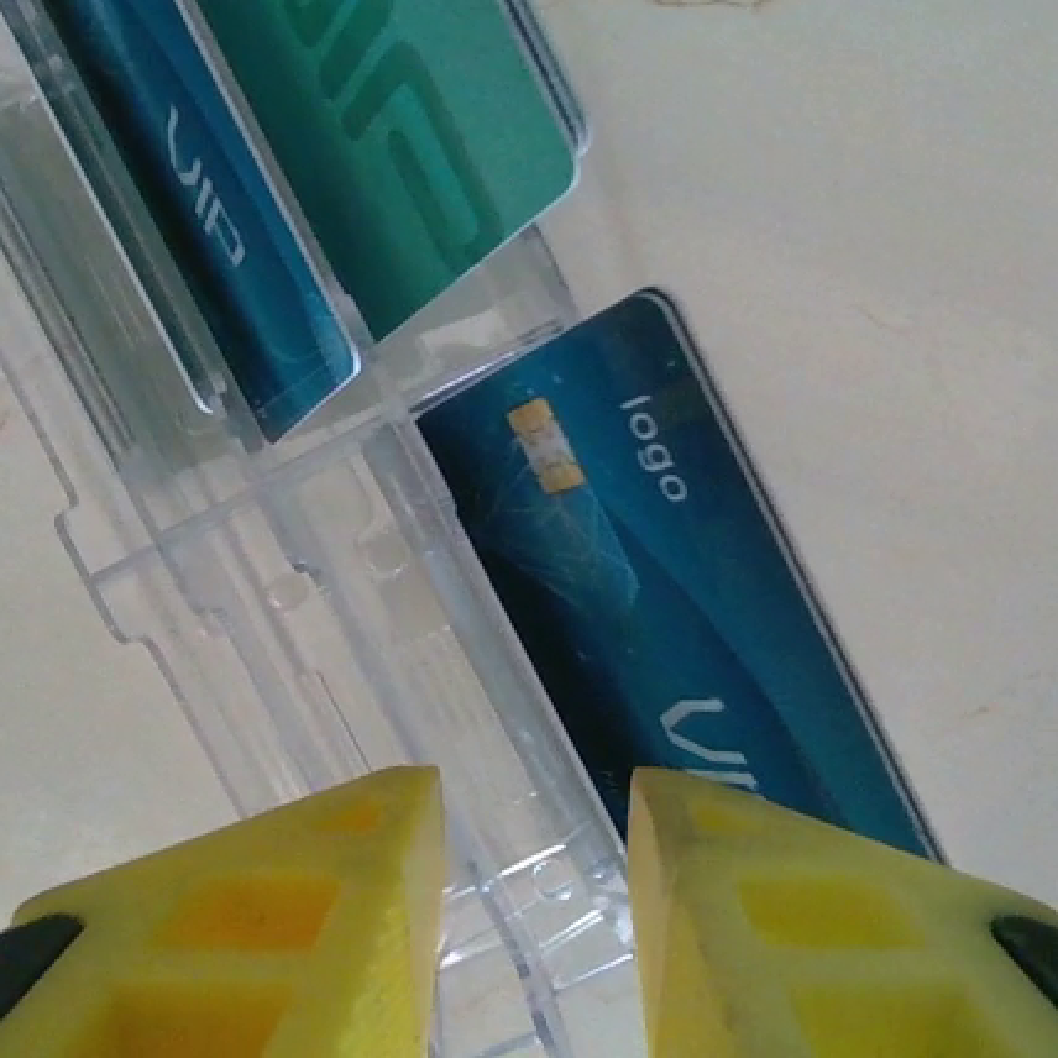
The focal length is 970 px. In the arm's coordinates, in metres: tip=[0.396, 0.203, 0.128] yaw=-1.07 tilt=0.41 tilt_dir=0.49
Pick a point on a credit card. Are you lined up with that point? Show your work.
Credit card: at (658, 599)
Spot straight below the gripper: (536, 697)
Gap right in the image ≈ 0.014 m
Gap up in the image ≈ 0.017 m
Image right, in the arm's axes = (cos(yaw), sin(yaw)) = (cos(-1.07), sin(-1.07)) = (0.480, -0.877)
Image up, in the arm's axes = (-sin(yaw), cos(yaw)) = (0.877, 0.480)
Move = gap right · image right + gap up · image up = 0.014 · (0.480, -0.877) + 0.017 · (0.877, 0.480) = (0.022, -0.004) m
New position = tip + move = (0.396, 0.203) + (0.022, -0.004) = (0.418, 0.199) m
Length of the move = √(0.022² + (-0.004)²) = 0.022 m
Lined up (within 0.02 m)? 0.022 ≥ 0.02, so no
